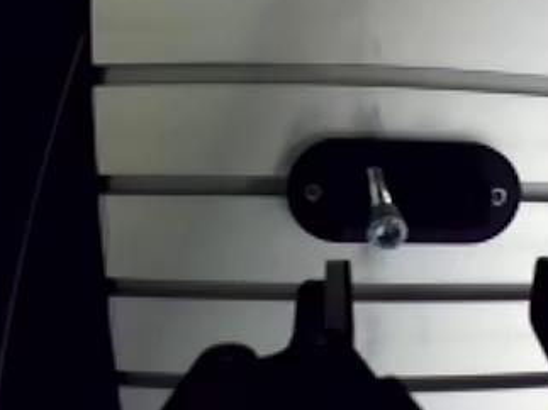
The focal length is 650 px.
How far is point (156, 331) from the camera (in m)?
0.31
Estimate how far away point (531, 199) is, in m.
0.30
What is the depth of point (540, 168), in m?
0.29
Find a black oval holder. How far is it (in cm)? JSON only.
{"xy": [452, 178], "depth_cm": 28.1}
